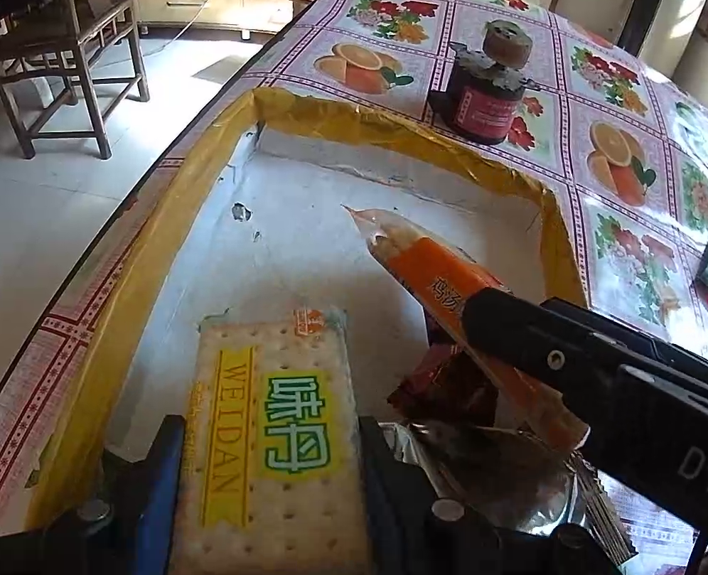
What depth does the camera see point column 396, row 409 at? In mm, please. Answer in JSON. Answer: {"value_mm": 162}
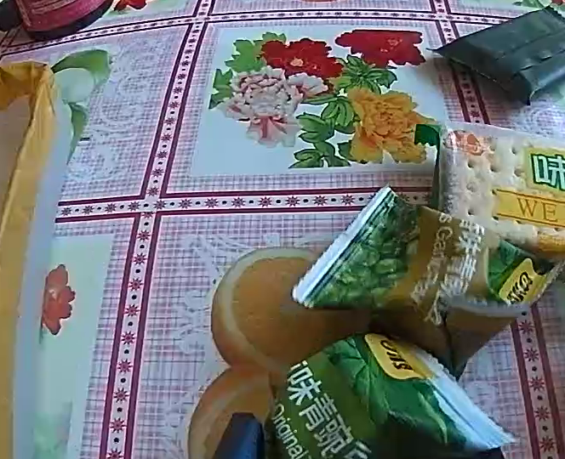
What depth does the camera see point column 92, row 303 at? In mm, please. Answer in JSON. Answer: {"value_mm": 165}
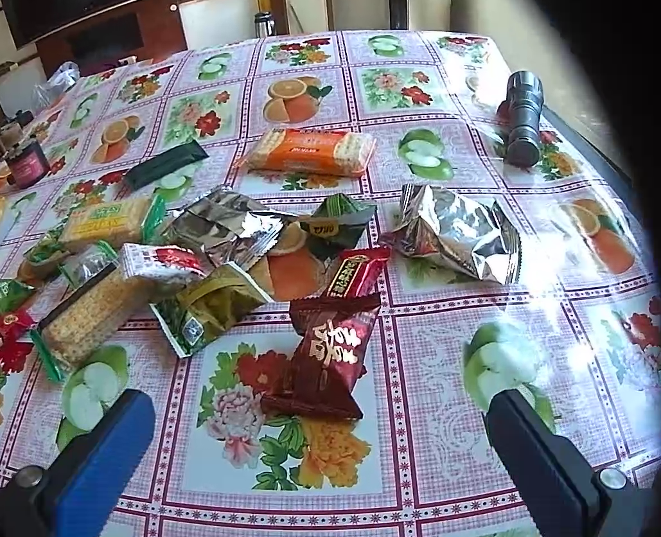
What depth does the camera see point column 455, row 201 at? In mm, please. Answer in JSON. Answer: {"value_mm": 272}
